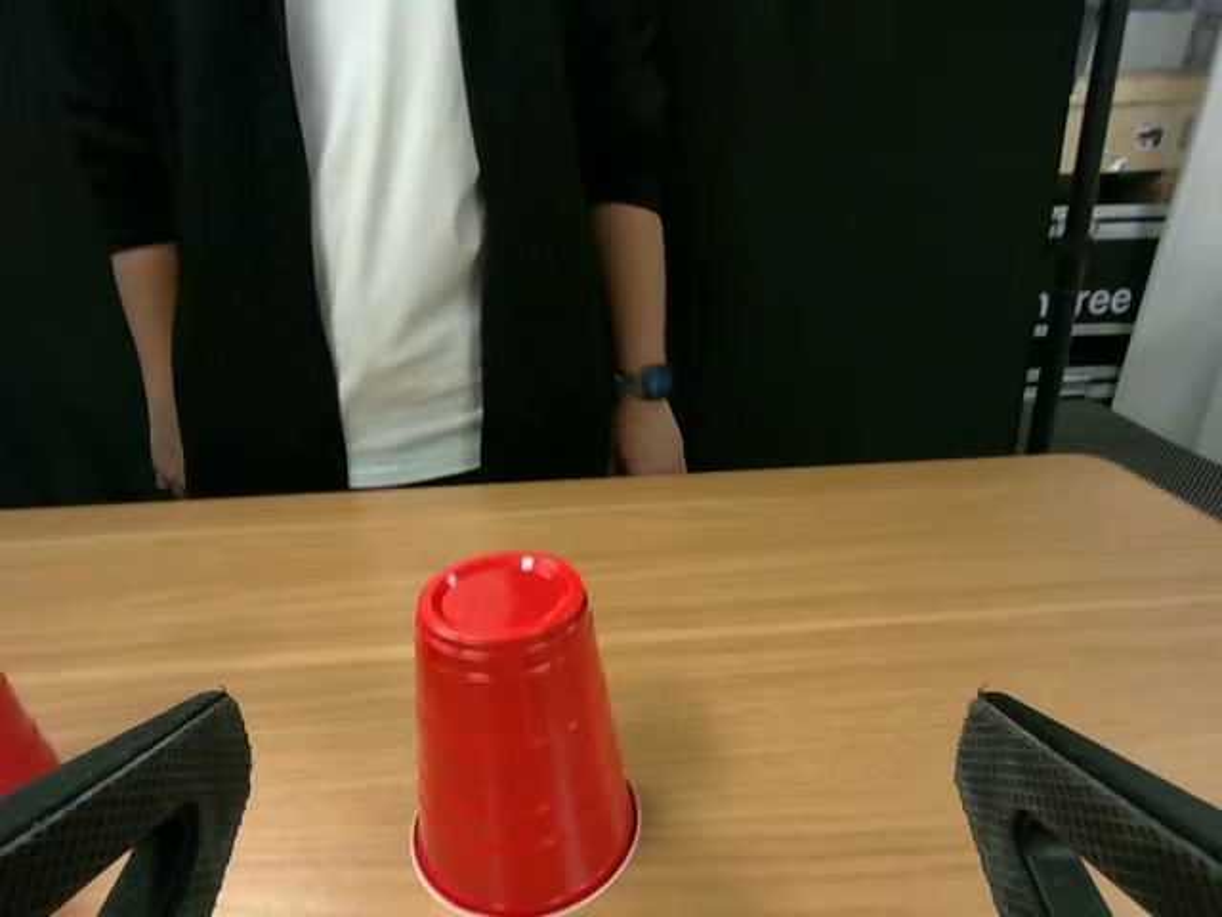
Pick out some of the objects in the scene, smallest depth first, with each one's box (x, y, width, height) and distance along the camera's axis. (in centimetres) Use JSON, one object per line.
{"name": "red plastic cup", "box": [412, 552, 228, 365], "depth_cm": 26.4}
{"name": "blue wristwatch", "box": [615, 365, 59, 36], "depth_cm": 72.4}
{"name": "black curtain", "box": [0, 0, 155, 508], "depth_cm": 74.0}
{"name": "black curtain", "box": [659, 0, 424, 470], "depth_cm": 82.6}
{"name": "black metal pole", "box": [1027, 0, 103, 453], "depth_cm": 96.4}
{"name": "brown cardboard box", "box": [1062, 73, 143, 101], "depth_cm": 217.1}

